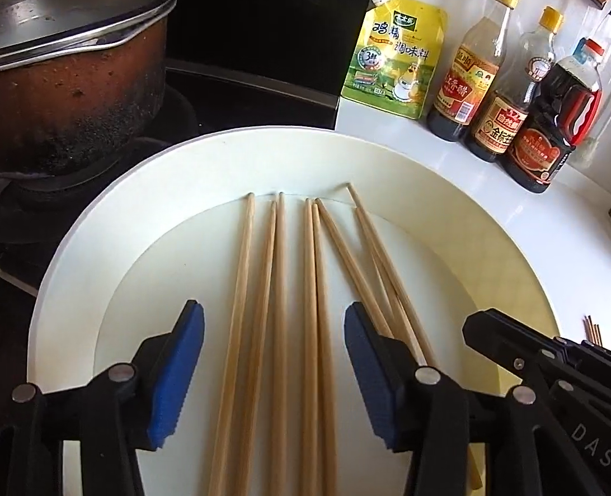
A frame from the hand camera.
The estimated depth of the chopsticks seen at x=275, y=350 from the camera is 18.8 cm.
The distance between the camera and the point at x=133, y=380 comes out to 7.2 cm.
From the white bowl seen at x=62, y=295 to the chopsticks seen at x=275, y=350 it is 11.7 cm.
